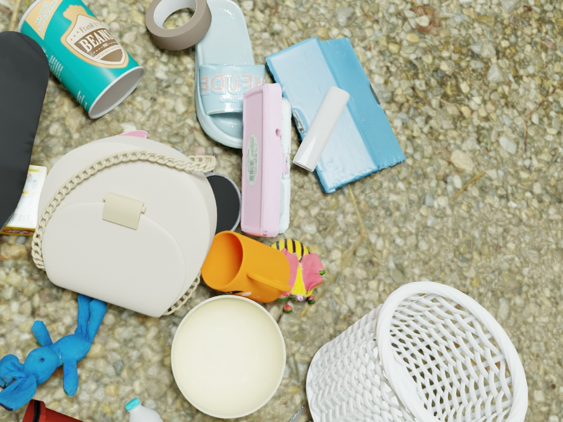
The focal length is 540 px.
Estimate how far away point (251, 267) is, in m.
0.67
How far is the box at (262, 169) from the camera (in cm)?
74.2
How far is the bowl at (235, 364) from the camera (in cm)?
71.0
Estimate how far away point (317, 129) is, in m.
0.79
